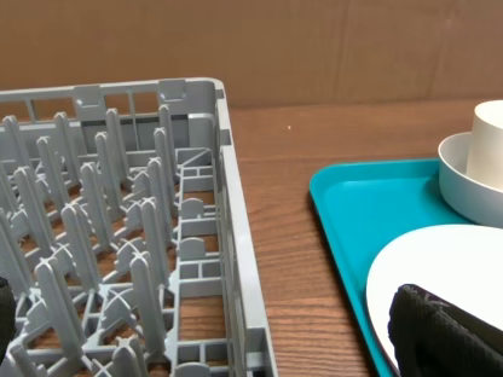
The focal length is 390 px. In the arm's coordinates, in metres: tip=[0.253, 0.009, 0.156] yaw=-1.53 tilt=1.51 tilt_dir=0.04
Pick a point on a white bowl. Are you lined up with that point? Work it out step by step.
White bowl: at (491, 207)
Going straight down, the gripper lands: below the image
Gap right in the image ≈ 0.234 m
Gap up in the image ≈ 0.195 m
Image right, in the arm's axes = (cos(yaw), sin(yaw)) = (cos(-1.53), sin(-1.53)) = (0.041, -0.999)
Image up, in the arm's axes = (-sin(yaw), cos(yaw)) = (0.999, 0.041)
Move = gap right × image right + gap up × image up = 0.234 × (0.041, -0.999) + 0.195 × (0.999, 0.041) = (0.204, -0.226) m
Goal = tip + move = (0.253, 0.009) + (0.204, -0.226) = (0.457, -0.217) m
Length of the move = √(0.204² + (-0.226)²) = 0.304 m
Lined up (within 0.02 m)? 0.304 ≥ 0.02, so no
